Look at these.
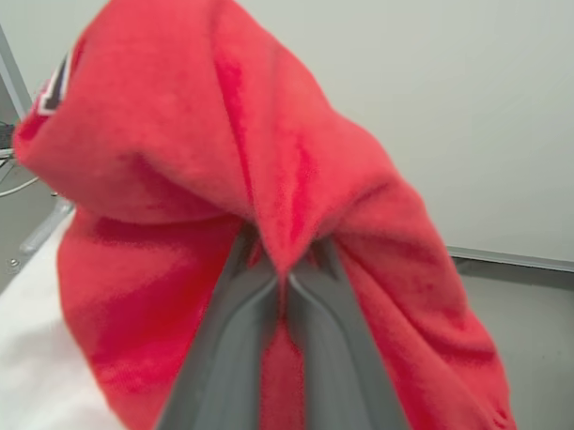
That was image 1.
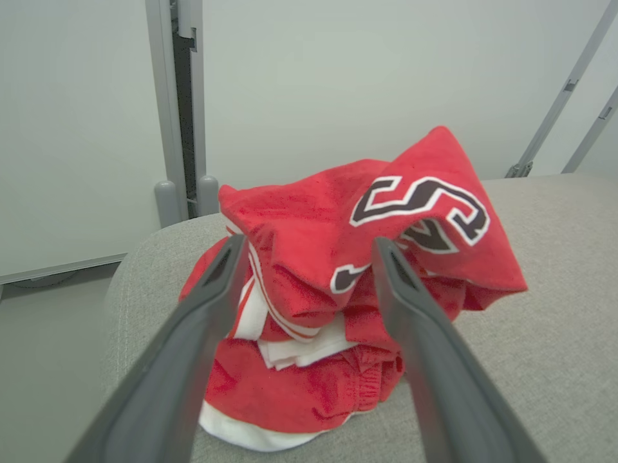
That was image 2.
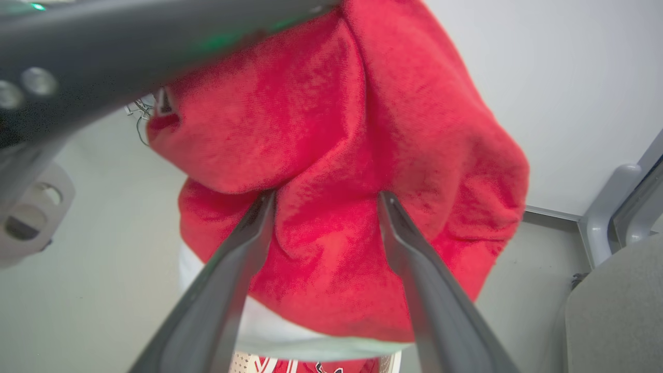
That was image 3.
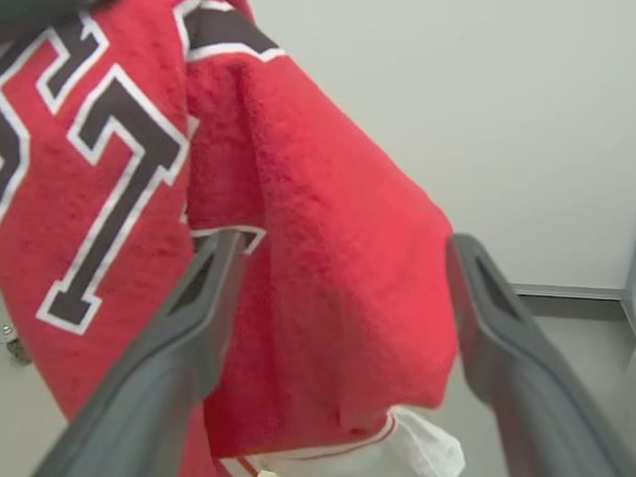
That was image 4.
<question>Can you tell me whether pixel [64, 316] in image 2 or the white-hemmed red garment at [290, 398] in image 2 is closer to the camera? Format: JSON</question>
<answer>{"answer": "white-hemmed red garment at [290, 398] in image 2"}</answer>
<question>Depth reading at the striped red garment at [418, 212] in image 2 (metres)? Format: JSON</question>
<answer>{"answer_m": 0.122}</answer>
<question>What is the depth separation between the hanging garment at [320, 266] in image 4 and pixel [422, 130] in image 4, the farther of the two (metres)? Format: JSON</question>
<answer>{"answer_m": 0.551}</answer>
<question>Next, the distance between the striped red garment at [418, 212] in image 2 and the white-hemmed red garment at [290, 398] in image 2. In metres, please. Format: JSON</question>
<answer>{"answer_m": 0.119}</answer>
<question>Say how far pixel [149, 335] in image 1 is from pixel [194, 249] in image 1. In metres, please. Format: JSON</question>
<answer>{"answer_m": 0.021}</answer>
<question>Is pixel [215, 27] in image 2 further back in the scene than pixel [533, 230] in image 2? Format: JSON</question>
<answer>{"answer": true}</answer>
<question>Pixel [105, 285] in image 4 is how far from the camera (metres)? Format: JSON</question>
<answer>{"answer_m": 0.120}</answer>
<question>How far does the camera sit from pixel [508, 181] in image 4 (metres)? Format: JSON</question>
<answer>{"answer_m": 0.679}</answer>
